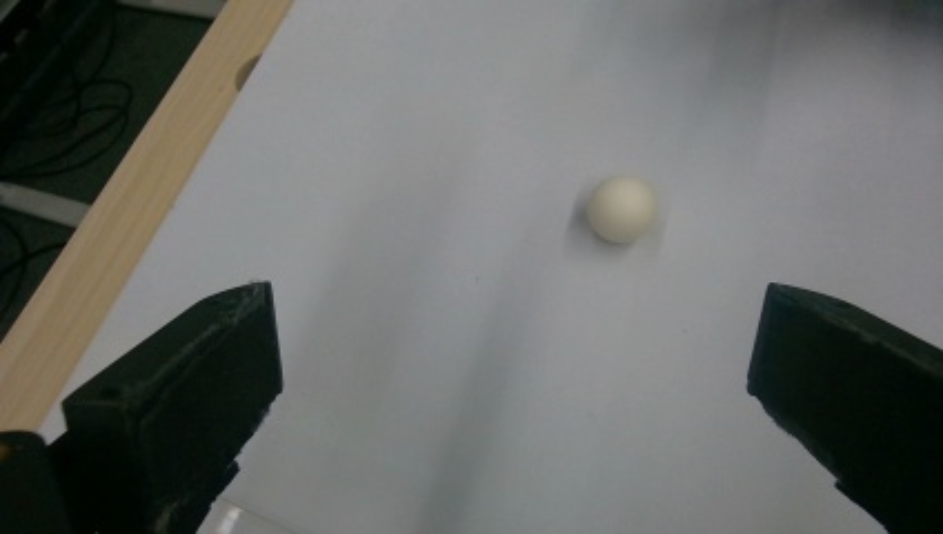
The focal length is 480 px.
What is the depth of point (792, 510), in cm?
24.1
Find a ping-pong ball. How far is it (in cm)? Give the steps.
Position in the image: (623, 205)
Endpoints: (588, 211), (654, 211)
Apparent size = 654 - 588 = 66 px
Actual size ≈ 3.7 cm
Depth = focal length · actual size / apparent size = 480 · 3.7 / 66 = 26.9 cm
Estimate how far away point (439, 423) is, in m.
0.284
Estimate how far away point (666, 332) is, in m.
0.283
